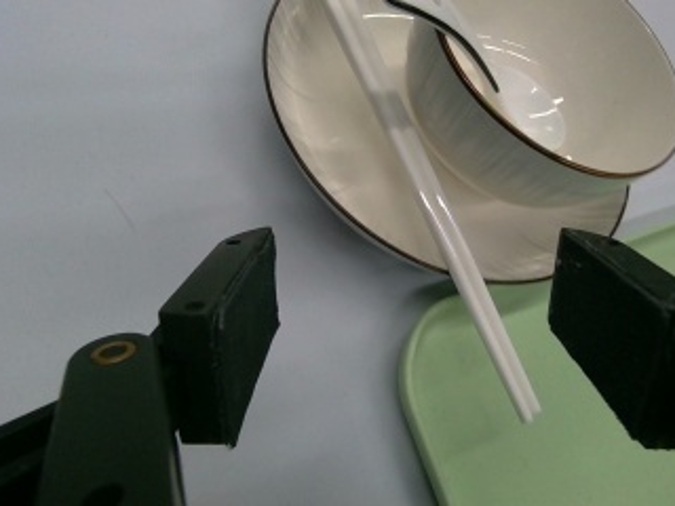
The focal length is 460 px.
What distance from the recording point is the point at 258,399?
0.539ft

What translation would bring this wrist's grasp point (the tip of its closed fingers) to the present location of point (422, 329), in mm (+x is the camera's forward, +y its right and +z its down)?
(69, 16, 28)

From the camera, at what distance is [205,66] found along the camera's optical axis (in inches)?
8.25

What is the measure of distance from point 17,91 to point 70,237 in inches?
2.55

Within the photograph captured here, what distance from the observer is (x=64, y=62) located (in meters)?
0.19

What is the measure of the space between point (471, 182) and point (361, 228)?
0.164ft

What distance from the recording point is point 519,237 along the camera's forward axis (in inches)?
8.17

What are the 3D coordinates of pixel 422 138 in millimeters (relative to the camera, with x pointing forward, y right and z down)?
(183, 35, -47)

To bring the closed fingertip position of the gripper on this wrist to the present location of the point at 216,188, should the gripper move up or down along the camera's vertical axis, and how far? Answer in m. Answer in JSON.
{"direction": "up", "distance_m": 0.028}

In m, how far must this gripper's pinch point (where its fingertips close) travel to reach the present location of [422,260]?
0.07

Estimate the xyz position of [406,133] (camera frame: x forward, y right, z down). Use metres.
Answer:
(0.177, 0.027, -0.046)

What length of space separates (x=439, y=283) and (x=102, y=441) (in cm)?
16.1

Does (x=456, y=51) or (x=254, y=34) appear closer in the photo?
(x=456, y=51)

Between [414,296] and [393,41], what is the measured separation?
0.13 metres

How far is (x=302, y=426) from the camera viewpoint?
164 mm

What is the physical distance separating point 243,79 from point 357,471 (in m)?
0.17

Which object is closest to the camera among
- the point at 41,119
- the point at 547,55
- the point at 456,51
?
the point at 456,51

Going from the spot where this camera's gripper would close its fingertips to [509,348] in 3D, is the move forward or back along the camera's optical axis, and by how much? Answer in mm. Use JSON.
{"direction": "forward", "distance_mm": 44}

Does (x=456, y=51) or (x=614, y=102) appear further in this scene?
(x=614, y=102)

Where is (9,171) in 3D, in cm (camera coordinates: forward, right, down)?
(17.3, -11.8, -2.9)

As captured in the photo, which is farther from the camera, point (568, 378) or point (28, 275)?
point (568, 378)

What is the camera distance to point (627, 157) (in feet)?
0.60

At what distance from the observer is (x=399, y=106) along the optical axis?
0.18m

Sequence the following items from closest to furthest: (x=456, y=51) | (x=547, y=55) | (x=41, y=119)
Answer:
(x=456, y=51) < (x=41, y=119) < (x=547, y=55)

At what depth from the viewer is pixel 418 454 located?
170 millimetres

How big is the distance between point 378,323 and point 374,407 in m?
0.03

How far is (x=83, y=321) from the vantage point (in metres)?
0.16
